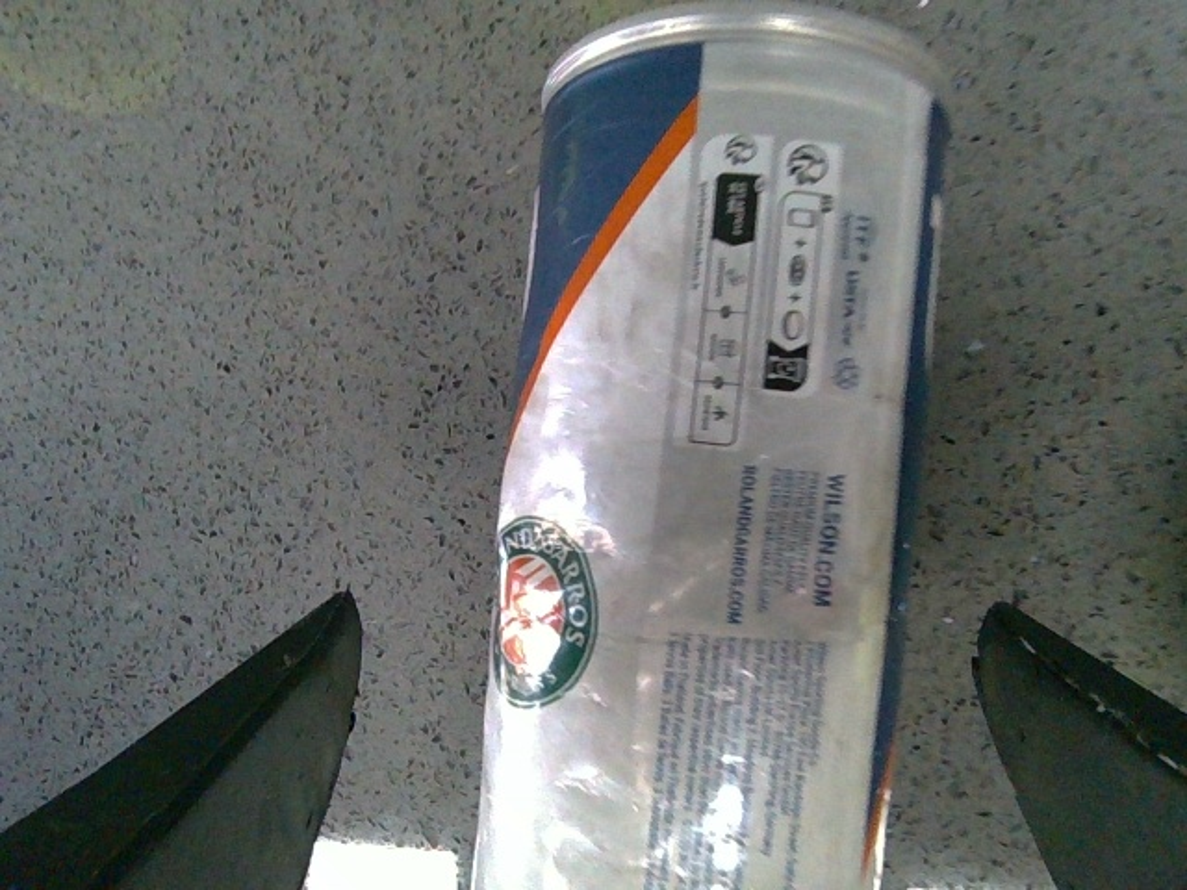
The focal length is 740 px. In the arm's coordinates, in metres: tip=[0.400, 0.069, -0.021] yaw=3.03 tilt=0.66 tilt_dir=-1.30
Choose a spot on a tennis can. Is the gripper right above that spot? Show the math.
Tennis can: pixel (742, 466)
Spot straight below the gripper: (652, 619)
Gap right in the image ≈ 0.013 m
Gap up in the image ≈ 0.021 m
Image right, in the arm's axes = (cos(yaw), sin(yaw)) = (cos(3.03), sin(3.03)) = (-0.994, 0.111)
Image up, in the arm's axes = (-sin(yaw), cos(yaw)) = (-0.111, -0.994)
Move = gap right × image right + gap up × image up = 0.013 × (-0.994, 0.111) + 0.021 × (-0.111, -0.994) = (-0.015, -0.019) m
Goal = tip + move = (0.400, 0.069) + (-0.015, -0.019) = (0.385, 0.050) m
Distance to move = √((-0.015)² + (-0.019)²) = 0.024 m
Lined up (within 0.02 m)? 0.024 ≥ 0.02, so no
